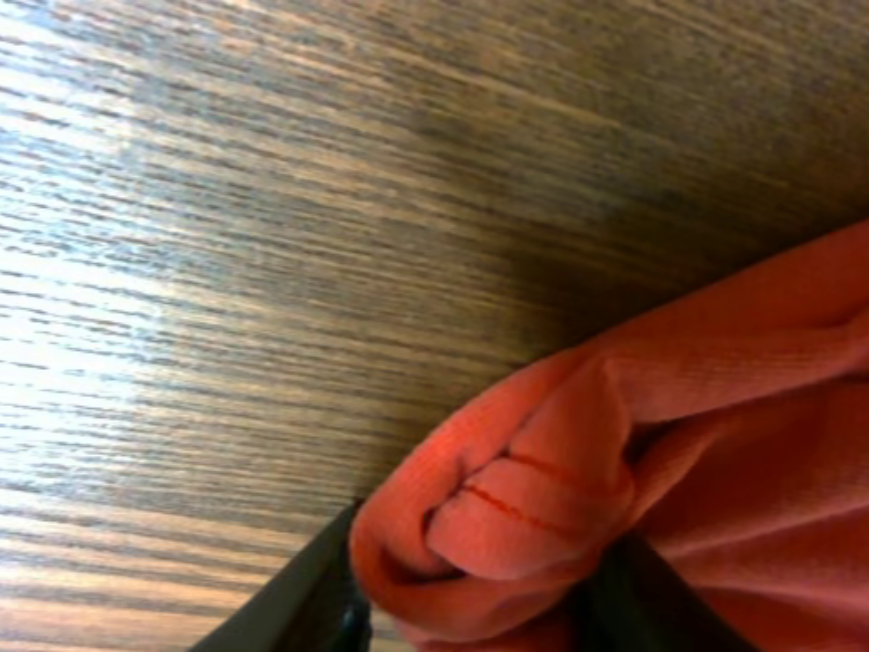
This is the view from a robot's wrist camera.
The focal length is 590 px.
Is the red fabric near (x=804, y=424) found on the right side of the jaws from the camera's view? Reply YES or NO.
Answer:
YES
